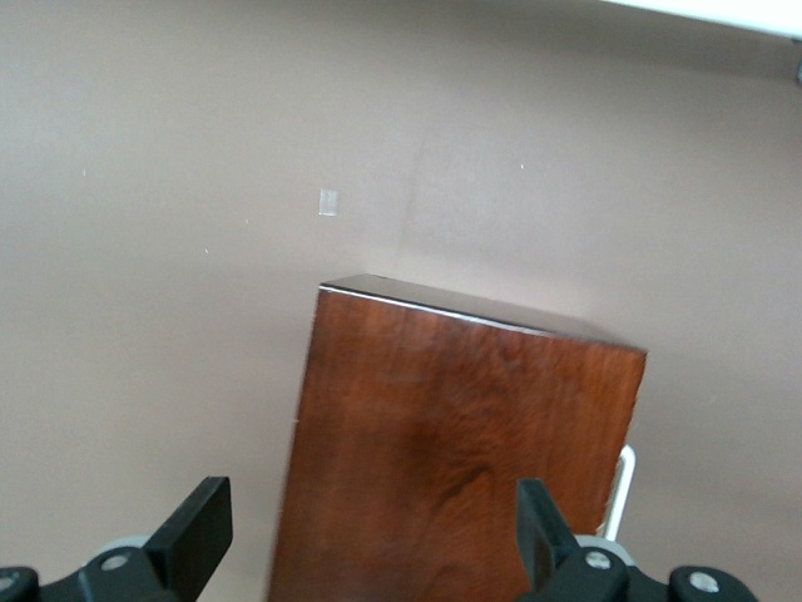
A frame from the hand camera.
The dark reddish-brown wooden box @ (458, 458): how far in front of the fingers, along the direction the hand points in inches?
8.4 inches

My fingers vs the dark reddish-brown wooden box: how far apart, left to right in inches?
Right: 2.0 inches

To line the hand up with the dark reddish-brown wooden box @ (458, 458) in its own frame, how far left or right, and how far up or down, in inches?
Right: 2.0 inches, down: 3.0 inches

